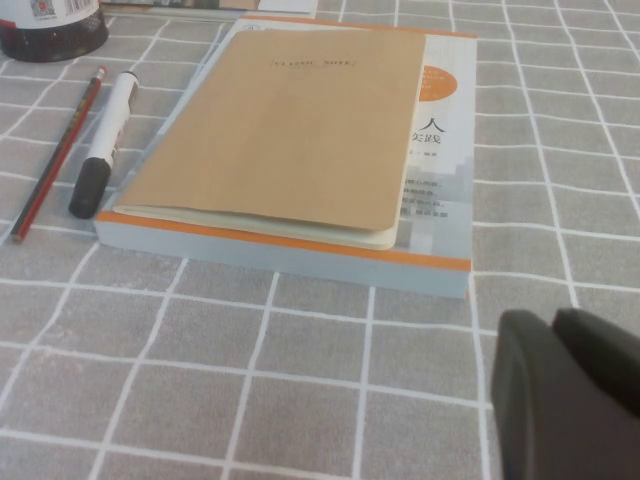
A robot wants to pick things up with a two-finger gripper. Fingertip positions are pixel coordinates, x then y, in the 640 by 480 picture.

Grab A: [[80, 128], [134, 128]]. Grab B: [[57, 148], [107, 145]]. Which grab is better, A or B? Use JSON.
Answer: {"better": "A", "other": "slips"}

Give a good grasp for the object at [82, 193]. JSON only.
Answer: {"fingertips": [[84, 141], [125, 133]]}

